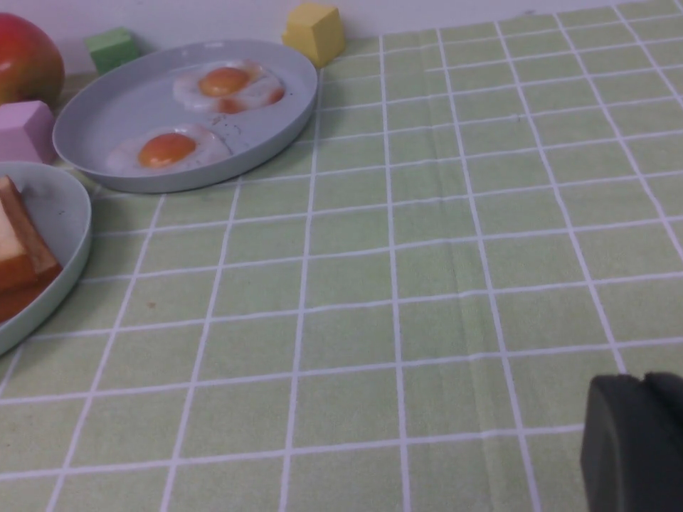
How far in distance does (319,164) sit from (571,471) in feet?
0.822

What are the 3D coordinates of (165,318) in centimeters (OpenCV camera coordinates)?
(-9.0, 3.2, 33.7)

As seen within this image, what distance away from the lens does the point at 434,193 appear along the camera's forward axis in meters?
0.380

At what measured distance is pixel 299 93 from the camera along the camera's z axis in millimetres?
487

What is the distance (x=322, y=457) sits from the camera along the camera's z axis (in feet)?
0.861

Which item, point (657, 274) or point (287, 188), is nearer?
point (657, 274)

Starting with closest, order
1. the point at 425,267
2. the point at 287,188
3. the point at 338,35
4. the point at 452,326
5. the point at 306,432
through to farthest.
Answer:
1. the point at 306,432
2. the point at 452,326
3. the point at 425,267
4. the point at 287,188
5. the point at 338,35

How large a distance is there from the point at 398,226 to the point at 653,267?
134 millimetres

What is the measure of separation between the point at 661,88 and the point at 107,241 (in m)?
0.369

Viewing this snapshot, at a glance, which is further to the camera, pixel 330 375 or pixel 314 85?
pixel 314 85

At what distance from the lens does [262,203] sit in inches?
15.70

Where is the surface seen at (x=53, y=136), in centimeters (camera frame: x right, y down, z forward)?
(-19.5, -8.1, 45.3)

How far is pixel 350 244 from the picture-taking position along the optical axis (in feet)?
1.172

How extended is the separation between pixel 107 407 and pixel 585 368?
0.214m

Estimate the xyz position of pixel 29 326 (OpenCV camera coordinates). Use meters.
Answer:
(-0.155, 0.035, 0.332)

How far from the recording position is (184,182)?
410 millimetres

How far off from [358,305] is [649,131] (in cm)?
22.0

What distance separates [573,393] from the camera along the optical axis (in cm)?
26.5

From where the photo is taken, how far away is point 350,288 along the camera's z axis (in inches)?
13.07

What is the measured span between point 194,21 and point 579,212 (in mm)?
368

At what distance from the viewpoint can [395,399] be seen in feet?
0.911

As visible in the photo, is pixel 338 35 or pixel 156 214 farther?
pixel 338 35

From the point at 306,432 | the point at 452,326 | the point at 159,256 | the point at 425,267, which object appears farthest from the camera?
the point at 159,256
